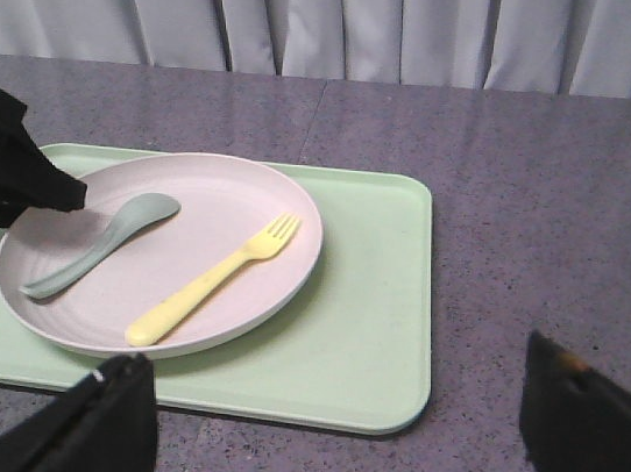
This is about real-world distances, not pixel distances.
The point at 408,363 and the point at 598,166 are 32.6 cm apart.
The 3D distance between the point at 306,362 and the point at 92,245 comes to 19.6 cm.
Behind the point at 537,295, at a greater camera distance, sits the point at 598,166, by 14.4 cm.
